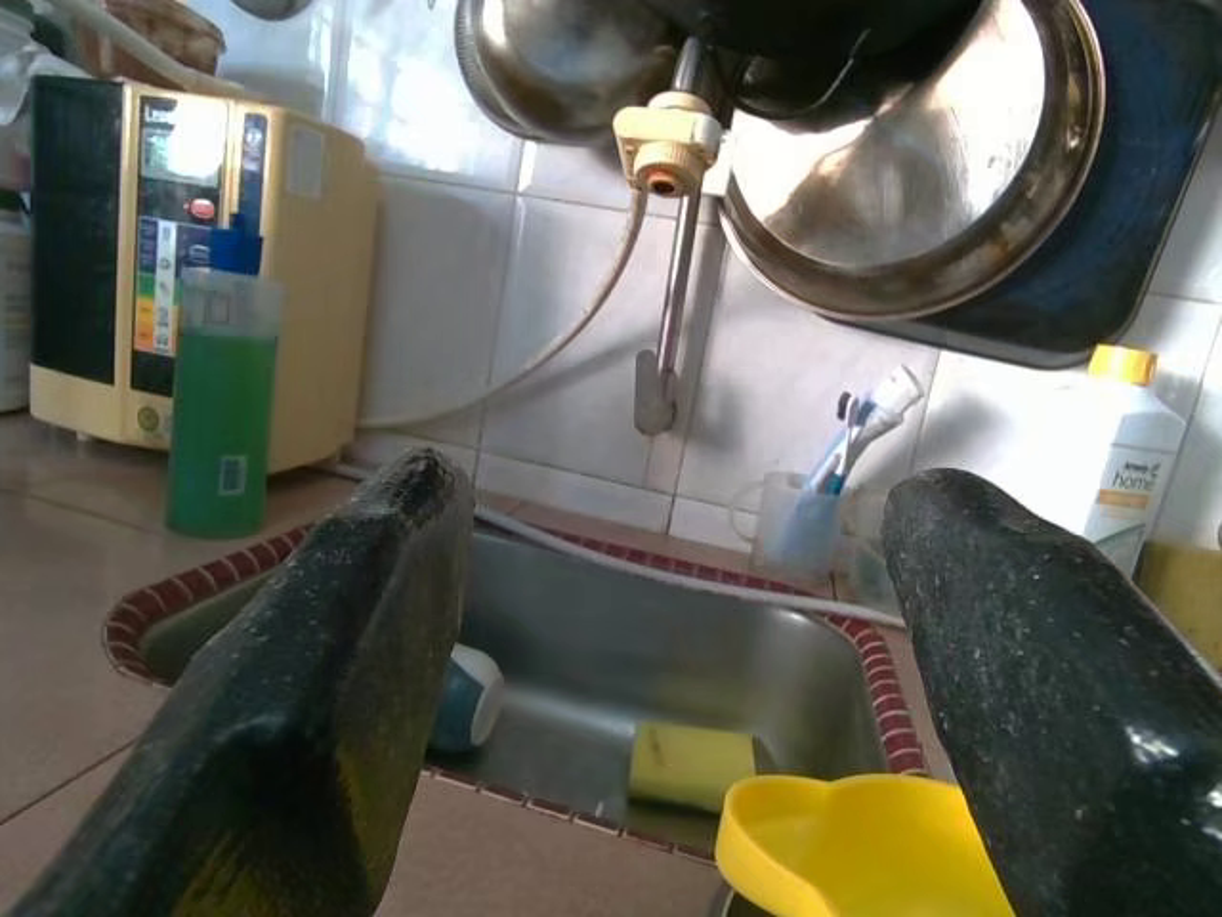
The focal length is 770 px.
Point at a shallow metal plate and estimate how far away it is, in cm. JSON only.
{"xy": [884, 214], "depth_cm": 55.1}
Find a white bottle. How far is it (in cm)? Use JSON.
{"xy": [1110, 449], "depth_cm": 52.1}
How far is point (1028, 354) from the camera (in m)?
0.599
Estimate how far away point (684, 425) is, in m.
0.687
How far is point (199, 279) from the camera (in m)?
0.474
